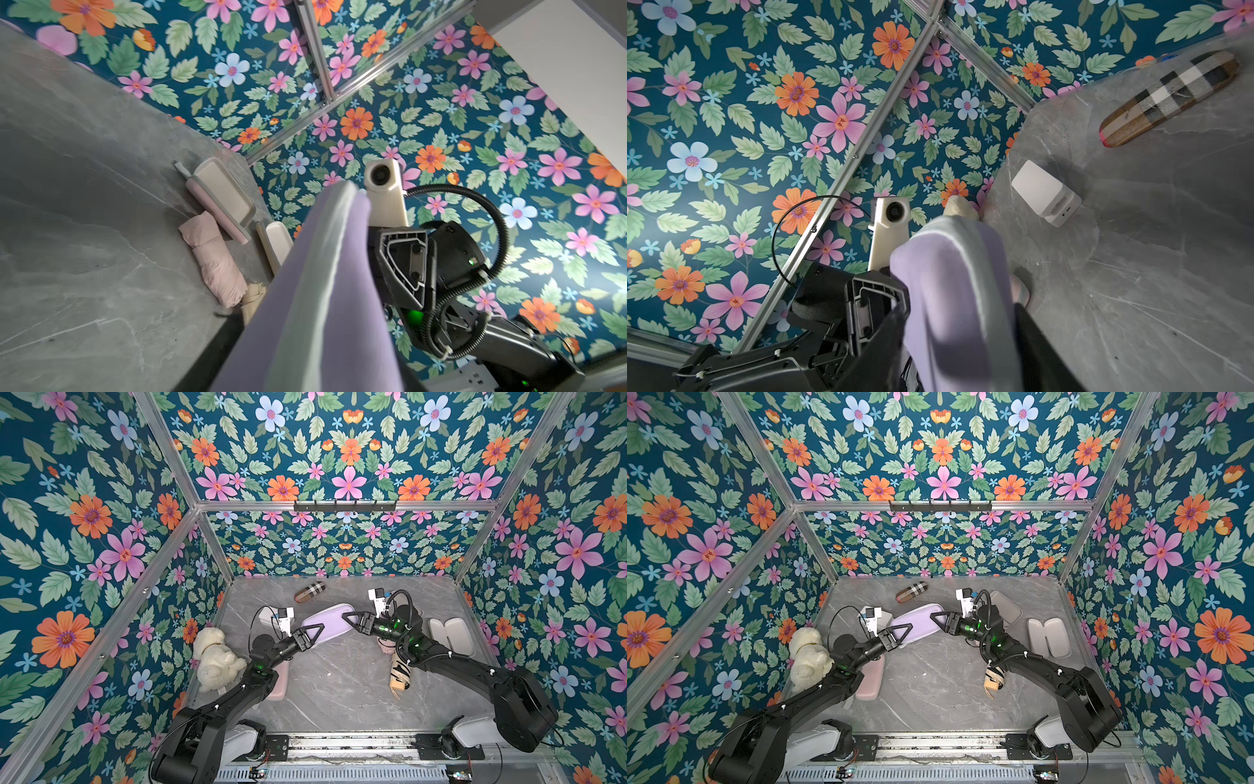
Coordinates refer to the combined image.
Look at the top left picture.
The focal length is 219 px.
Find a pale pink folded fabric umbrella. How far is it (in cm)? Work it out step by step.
Pixel: (217, 258)
Endpoints: (192, 217), (236, 304)
Size in pixels = sqrt((236 - 192)**2 + (304 - 217)**2) = 97 px
True size ~ 16.0 cm
Depth = focal length * true size / size in pixels = 219 * 16.0 / 97 = 36.1 cm
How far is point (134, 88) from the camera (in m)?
0.459
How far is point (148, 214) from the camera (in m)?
0.348
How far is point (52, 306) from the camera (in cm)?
20.4
